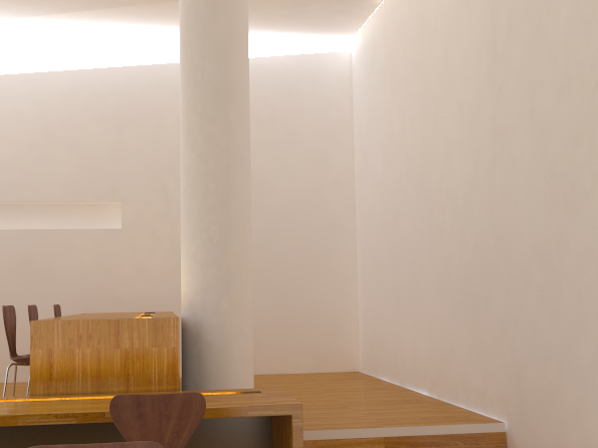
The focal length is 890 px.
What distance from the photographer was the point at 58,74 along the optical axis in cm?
832

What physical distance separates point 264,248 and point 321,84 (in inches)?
67.0

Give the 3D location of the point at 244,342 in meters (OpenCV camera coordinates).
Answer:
(-0.32, 0.69, 5.22)

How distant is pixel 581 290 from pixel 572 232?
0.27m

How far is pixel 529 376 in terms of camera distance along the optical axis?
181 inches

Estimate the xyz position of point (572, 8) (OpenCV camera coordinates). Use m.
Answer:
(1.25, -0.99, 4.06)

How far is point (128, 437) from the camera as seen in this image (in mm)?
3631

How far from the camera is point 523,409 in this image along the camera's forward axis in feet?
15.3

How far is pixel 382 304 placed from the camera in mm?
7627

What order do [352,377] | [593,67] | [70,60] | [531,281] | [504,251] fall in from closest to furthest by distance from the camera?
[593,67]
[531,281]
[504,251]
[352,377]
[70,60]

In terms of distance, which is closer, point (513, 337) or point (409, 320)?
point (513, 337)

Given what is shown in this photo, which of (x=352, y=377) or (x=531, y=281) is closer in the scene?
(x=531, y=281)

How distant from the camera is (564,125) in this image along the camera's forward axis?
4158 millimetres

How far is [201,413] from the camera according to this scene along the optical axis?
368 cm

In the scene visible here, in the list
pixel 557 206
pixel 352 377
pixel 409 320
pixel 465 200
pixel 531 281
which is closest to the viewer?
pixel 557 206

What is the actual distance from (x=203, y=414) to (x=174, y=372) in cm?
102

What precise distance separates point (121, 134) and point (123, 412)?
16.7 ft

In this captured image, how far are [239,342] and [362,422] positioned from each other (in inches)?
32.9

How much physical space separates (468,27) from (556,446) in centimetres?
254

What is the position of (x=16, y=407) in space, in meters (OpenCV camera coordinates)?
(-1.28, 0.83, 4.04)

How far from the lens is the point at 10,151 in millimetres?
8200

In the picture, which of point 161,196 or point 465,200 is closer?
point 465,200

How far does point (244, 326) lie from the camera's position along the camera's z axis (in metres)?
5.23
